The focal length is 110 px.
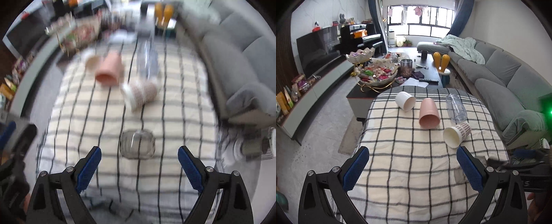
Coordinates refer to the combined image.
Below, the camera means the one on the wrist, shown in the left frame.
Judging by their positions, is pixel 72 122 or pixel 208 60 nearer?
pixel 72 122

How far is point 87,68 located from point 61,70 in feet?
1.65

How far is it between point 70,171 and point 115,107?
256 mm

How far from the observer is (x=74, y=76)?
354mm

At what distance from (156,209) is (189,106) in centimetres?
32.4

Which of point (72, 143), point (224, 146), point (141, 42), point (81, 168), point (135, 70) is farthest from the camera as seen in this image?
point (224, 146)

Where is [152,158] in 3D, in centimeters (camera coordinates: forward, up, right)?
(26.4, -10.4, 3.5)

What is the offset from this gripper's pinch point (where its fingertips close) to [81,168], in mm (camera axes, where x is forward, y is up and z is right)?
(-58, -5, -49)

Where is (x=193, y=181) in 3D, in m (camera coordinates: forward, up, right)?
(0.071, -0.055, 0.047)

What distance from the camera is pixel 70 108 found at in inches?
12.26

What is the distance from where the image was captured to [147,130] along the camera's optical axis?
285 millimetres

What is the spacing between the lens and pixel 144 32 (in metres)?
0.56

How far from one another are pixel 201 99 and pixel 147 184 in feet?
1.02

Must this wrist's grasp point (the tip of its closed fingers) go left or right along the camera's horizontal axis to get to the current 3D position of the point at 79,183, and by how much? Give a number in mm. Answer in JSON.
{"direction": "left", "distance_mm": 46}

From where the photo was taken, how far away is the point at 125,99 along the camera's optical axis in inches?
11.87

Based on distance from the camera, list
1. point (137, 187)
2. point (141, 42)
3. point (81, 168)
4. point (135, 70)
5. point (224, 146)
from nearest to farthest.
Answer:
point (81, 168)
point (137, 187)
point (135, 70)
point (141, 42)
point (224, 146)

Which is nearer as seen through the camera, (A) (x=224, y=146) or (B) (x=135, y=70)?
(B) (x=135, y=70)

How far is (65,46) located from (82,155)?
2.255 ft

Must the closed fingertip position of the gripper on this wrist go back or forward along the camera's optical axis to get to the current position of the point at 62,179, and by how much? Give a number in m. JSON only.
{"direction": "back", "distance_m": 0.075}

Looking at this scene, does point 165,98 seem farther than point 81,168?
Yes

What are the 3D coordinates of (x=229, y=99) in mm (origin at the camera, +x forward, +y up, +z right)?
(508, 128, 592)

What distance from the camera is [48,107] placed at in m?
0.89

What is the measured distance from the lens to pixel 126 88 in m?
0.24

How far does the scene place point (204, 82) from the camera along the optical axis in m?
0.33

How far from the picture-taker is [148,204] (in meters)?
0.23

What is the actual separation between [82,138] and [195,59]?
1.717 ft

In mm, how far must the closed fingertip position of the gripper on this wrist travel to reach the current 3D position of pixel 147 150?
62
